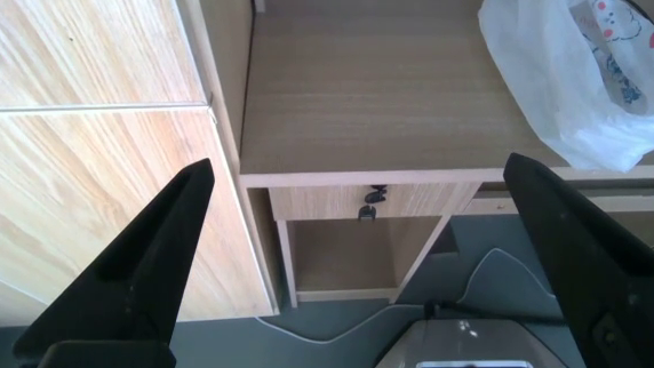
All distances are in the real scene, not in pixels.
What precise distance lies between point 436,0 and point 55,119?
0.624 m

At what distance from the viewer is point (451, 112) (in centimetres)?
52.8

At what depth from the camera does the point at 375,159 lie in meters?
0.475

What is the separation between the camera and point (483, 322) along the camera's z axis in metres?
1.044

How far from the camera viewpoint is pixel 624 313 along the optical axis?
0.080m

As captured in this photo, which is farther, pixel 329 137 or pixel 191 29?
pixel 329 137

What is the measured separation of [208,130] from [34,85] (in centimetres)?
14.9

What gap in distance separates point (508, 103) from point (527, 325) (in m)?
0.810

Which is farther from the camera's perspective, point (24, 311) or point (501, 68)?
point (24, 311)

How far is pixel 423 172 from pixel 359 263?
2.010ft

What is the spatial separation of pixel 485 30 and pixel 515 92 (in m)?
0.123

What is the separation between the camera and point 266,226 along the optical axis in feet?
2.193

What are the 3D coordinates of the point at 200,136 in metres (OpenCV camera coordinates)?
(-0.130, -0.048, 0.392)

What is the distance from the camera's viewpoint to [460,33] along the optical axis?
634 mm

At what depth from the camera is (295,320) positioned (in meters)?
1.057

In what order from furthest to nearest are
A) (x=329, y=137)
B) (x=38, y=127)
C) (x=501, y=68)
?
1. (x=501, y=68)
2. (x=329, y=137)
3. (x=38, y=127)

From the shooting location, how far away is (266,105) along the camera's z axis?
0.520 metres

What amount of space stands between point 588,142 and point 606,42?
24.9cm

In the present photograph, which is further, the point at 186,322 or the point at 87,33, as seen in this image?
the point at 186,322

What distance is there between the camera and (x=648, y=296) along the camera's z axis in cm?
7.7

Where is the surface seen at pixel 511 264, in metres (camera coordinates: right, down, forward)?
(0.570, 0.249, 1.177)

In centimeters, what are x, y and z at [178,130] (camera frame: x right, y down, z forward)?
(-14.9, -5.3, 38.4)

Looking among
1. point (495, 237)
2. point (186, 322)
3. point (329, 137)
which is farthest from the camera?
point (495, 237)
